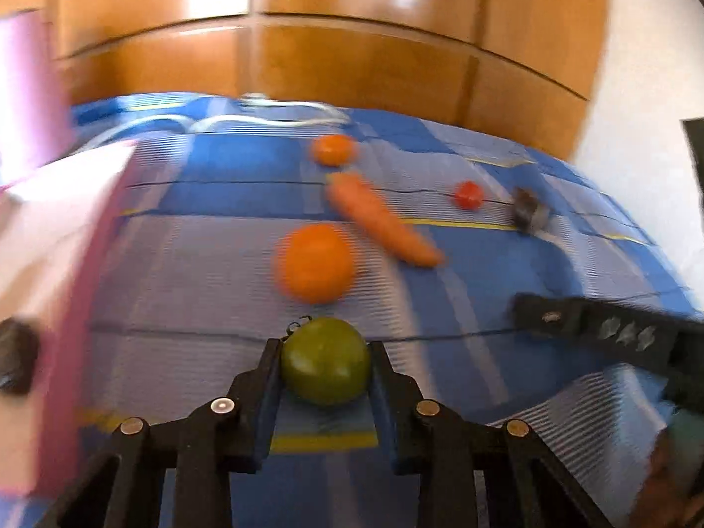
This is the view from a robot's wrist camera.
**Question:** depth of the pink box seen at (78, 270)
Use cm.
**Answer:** 11.8 cm

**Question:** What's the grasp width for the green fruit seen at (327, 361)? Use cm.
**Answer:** 3.2 cm

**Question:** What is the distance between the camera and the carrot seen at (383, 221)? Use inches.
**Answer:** 7.6 in

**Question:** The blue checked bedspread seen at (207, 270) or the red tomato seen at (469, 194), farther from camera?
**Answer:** the red tomato

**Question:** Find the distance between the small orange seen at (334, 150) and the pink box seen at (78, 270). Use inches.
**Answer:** 9.4 in

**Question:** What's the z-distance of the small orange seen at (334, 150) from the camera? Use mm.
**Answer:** 278 mm

